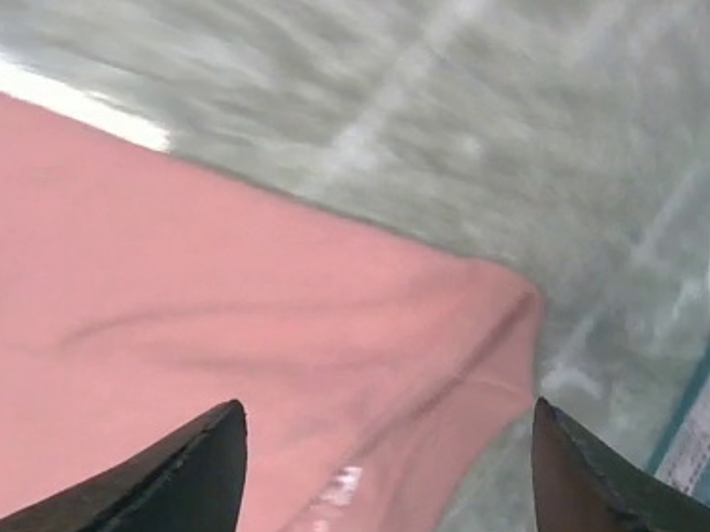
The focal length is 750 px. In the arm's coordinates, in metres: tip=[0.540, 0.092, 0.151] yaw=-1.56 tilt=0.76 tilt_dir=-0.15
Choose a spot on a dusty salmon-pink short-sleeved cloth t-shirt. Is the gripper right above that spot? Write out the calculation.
Dusty salmon-pink short-sleeved cloth t-shirt: pixel (29, 293)
Spot straight below the gripper: (349, 333)
Offset right in the image ≈ -0.112 m
Offset up in the image ≈ 0.016 m
Image right, in the arm's axes = (cos(yaw), sin(yaw)) = (cos(-1.56), sin(-1.56)) = (0.011, -1.000)
Image up, in the arm's axes = (-sin(yaw), cos(yaw)) = (1.000, 0.011)
Move = offset right · image right + offset up · image up = -0.112 · (0.011, -1.000) + 0.016 · (1.000, 0.011) = (0.015, 0.112) m
Target = tip + move = (0.540, 0.092) + (0.015, 0.112) = (0.555, 0.204) m
Length of the move = √(0.015² + 0.112²) = 0.113 m
Lined up (within 0.02 m)? 0.113 ≥ 0.02, so no
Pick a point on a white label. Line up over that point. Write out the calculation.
White label: pixel (705, 425)
Spot straight below the gripper: (349, 333)
Offset right in the image ≈ 0.124 m
Offset up in the image ≈ -0.030 m
Image right, in the arm's axes = (cos(yaw), sin(yaw)) = (cos(-1.56), sin(-1.56)) = (0.011, -1.000)
Image up, in the arm's axes = (-sin(yaw), cos(yaw)) = (1.000, 0.011)
Move = offset right · image right + offset up · image up = 0.124 · (0.011, -1.000) + (-0.030) · (1.000, 0.011) = (-0.029, -0.124) m
Target = tip + move = (0.540, 0.092) + (-0.029, -0.124) = (0.511, -0.032) m
Length of the move = √((-0.029)² + (-0.124)²) = 0.127 m
Lined up to begin with (within 0.02 m)? 0.127 ≥ 0.02, so no
